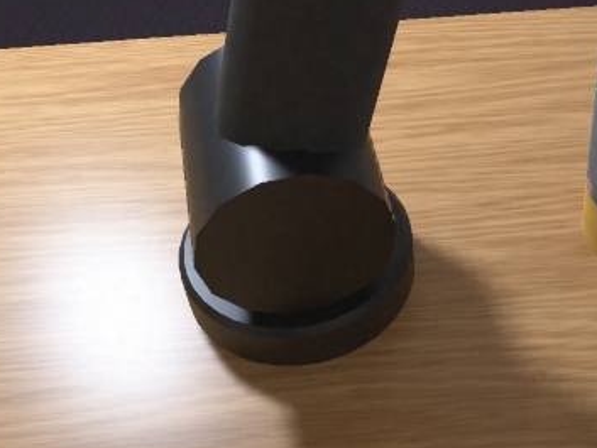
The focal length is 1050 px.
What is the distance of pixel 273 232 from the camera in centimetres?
53.9

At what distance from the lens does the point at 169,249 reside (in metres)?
0.686

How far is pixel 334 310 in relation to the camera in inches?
23.30

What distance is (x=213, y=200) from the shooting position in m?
0.527

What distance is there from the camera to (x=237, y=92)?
52.0cm

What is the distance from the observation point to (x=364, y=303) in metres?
0.592
